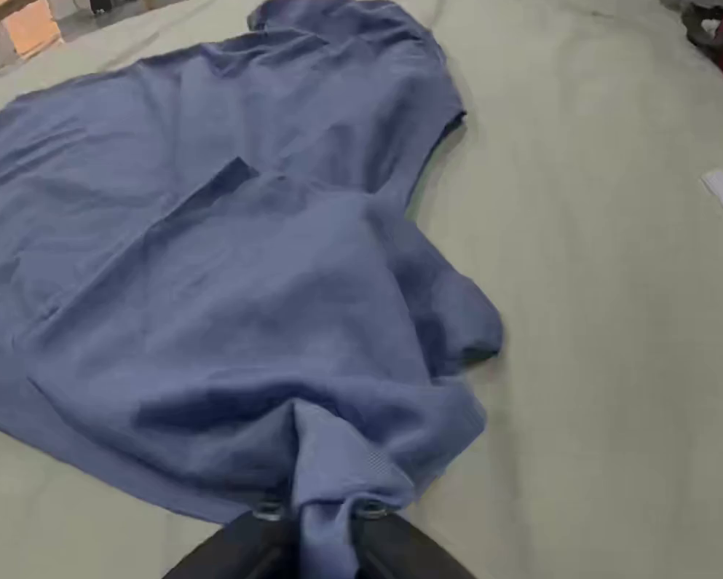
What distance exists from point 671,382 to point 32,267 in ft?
1.129

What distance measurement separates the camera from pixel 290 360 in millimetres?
139

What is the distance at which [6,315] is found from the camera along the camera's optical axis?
7.11 inches

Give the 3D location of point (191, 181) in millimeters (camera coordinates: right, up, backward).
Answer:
(-104, 68, -236)

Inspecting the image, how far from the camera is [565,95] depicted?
0.285 m

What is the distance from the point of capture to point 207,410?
0.427 ft

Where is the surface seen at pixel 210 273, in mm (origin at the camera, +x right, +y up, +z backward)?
(-66, 7, -173)

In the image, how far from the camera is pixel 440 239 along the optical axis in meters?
0.194

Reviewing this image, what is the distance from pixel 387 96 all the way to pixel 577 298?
0.580 ft

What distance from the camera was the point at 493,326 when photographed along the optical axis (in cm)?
16.0

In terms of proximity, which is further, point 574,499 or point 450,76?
point 450,76

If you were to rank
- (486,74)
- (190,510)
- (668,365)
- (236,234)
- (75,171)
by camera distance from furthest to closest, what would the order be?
(486,74), (75,171), (236,234), (668,365), (190,510)

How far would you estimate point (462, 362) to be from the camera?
155mm

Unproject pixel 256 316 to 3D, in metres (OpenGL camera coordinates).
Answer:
(-0.039, -0.010, -0.150)

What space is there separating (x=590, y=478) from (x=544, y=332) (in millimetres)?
61

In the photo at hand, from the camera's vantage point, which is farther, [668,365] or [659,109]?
[659,109]

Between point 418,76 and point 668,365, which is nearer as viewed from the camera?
point 668,365

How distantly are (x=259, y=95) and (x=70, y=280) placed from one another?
199 mm

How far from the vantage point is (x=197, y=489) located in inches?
4.80

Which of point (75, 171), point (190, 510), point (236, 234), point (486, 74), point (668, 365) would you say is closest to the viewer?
point (190, 510)

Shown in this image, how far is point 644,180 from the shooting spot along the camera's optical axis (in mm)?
215

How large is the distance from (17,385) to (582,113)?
0.389 meters

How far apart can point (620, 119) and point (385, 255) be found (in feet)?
0.779
